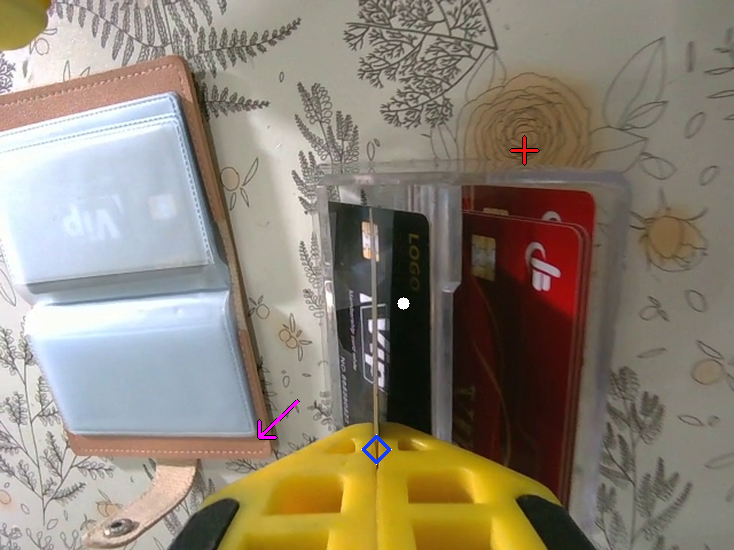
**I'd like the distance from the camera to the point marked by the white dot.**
~11.5 cm

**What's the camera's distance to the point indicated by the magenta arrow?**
~18.6 cm

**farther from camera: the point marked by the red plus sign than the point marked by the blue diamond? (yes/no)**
yes

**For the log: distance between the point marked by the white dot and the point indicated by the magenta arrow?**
~10.8 cm

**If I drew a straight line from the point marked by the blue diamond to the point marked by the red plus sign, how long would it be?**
~10.6 cm

